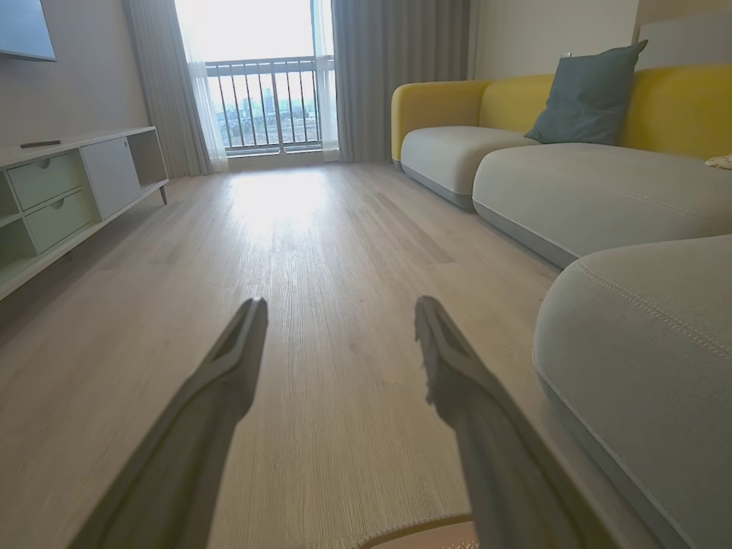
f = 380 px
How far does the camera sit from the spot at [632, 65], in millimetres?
Depth: 1543 mm.

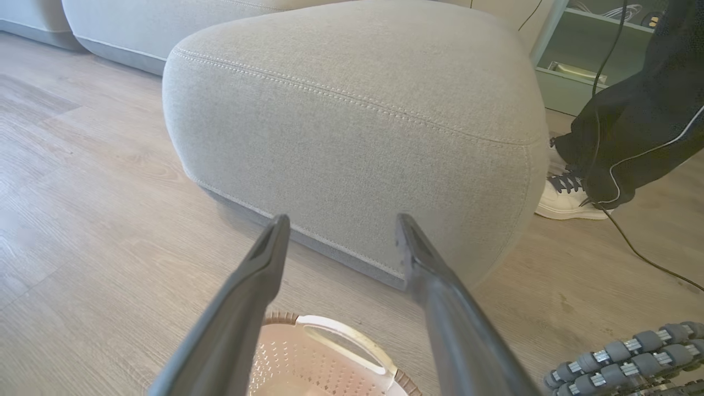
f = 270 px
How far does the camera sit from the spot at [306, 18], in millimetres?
Depth: 436 mm.

